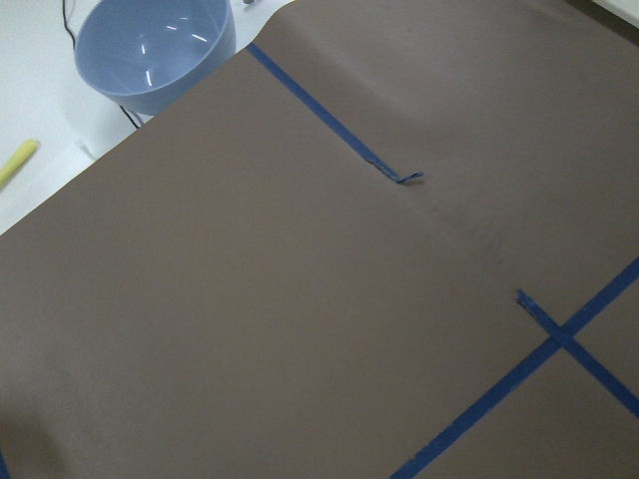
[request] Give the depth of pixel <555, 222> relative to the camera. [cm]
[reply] approximately 35.2 centimeters
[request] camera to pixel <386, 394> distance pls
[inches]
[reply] approximately 13.1 inches
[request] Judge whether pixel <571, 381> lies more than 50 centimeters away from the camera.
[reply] no
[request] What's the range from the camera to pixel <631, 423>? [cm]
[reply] approximately 29.5 centimeters
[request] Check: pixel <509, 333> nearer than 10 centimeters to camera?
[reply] no
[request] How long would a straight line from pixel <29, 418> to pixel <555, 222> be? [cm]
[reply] approximately 45.5 centimeters
